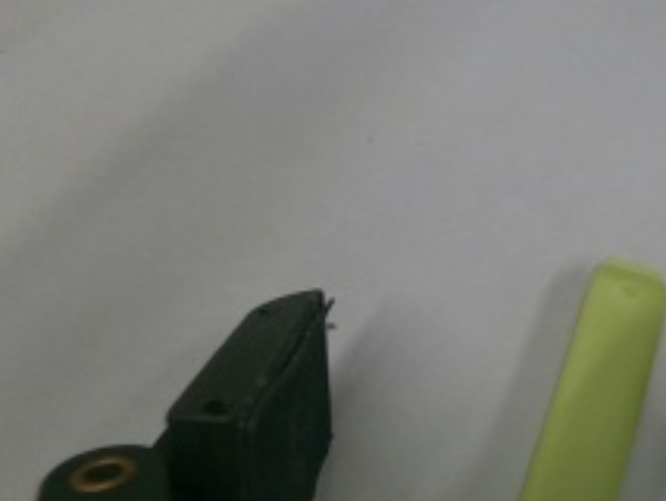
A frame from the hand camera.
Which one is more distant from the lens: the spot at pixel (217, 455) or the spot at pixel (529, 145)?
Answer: I think the spot at pixel (529, 145).
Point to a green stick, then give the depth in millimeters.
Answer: (583, 458), 93 millimetres
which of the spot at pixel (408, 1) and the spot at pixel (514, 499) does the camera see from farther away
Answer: Probably the spot at pixel (408, 1).
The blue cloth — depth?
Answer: I don't see the blue cloth anywhere in the frame.
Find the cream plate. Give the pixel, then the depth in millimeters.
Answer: I can't spot any cream plate.
